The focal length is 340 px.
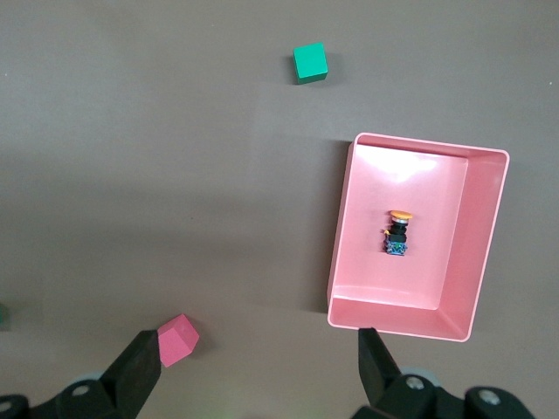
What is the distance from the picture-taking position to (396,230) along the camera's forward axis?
0.61 metres

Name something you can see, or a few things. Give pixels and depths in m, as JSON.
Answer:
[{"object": "bin", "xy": [340, 240], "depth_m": 0.558}, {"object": "button", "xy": [398, 233], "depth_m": 0.612}, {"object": "green cube", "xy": [309, 63], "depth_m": 0.551}]

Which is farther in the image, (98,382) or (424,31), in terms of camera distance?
(424,31)

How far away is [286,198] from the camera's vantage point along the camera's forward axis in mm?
636

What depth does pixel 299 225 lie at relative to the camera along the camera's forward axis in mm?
644

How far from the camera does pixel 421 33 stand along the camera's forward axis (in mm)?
584

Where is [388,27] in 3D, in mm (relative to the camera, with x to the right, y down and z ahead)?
(186, -320, 584)

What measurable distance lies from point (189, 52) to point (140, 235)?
0.35m

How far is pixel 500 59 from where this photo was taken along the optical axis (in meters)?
0.59

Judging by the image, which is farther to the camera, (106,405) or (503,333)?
(503,333)

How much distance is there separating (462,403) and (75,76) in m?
0.73

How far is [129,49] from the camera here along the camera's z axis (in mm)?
600

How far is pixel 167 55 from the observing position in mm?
600

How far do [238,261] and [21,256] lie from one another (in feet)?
1.43

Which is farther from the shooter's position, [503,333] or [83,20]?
[503,333]

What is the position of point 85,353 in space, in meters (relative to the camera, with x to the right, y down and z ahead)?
(-0.409, 0.296, 0.697)

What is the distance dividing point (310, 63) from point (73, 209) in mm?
517

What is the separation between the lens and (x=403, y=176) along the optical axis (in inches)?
24.56
